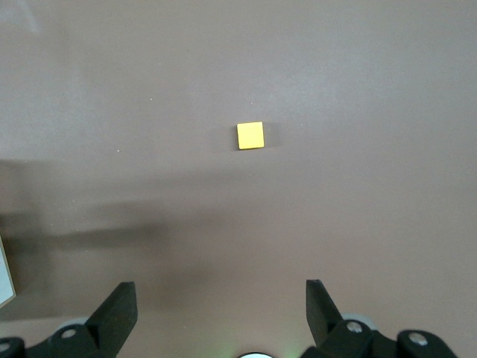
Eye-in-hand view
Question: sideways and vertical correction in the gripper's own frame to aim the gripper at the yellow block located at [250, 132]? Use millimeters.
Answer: It's 36 millimeters to the right and 106 millimeters up in the gripper's frame.

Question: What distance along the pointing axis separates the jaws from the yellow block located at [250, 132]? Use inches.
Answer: Approximately 17.0 inches.

